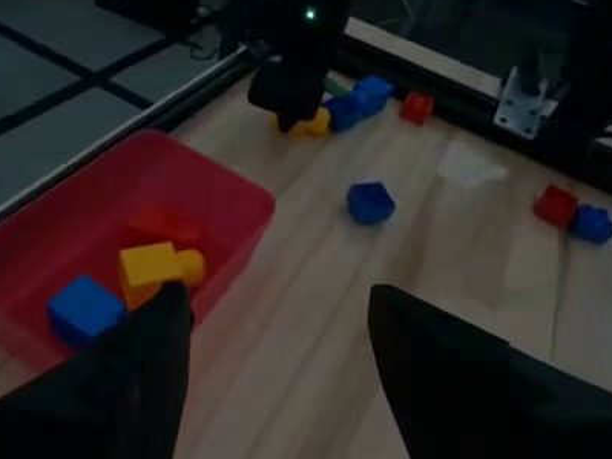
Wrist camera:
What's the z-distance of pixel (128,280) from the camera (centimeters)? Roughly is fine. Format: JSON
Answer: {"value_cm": 32}
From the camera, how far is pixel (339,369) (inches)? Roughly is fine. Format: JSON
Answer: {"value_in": 14}
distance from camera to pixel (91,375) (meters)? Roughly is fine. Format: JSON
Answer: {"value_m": 0.06}
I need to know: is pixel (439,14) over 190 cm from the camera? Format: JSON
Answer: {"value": true}
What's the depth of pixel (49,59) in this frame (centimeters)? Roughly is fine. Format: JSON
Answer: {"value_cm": 200}
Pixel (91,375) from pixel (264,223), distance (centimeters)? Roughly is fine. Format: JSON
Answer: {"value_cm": 28}
